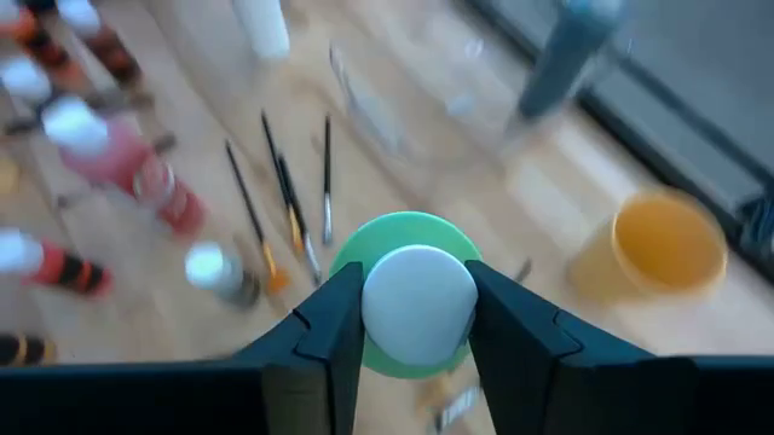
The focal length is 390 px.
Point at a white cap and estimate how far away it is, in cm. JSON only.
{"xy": [74, 126], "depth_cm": 25.2}
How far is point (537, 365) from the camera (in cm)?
6.5
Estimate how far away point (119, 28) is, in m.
0.50
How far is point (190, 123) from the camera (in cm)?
44.4
